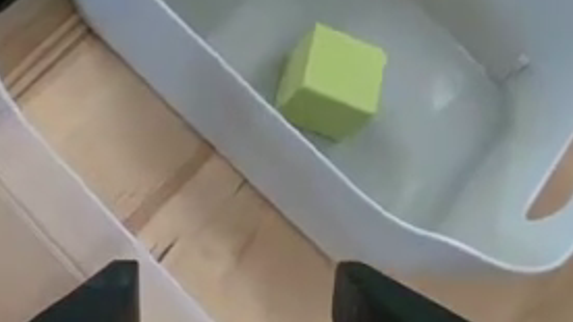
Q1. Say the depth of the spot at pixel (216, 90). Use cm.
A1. 23 cm.

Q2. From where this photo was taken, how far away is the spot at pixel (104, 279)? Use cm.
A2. 9 cm.

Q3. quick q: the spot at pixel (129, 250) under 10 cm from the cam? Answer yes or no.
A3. No.

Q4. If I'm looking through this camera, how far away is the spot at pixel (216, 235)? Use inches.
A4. 10 in.

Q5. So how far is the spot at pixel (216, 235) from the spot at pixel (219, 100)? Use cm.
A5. 5 cm.

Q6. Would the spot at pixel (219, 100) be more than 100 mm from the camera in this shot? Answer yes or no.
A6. Yes.

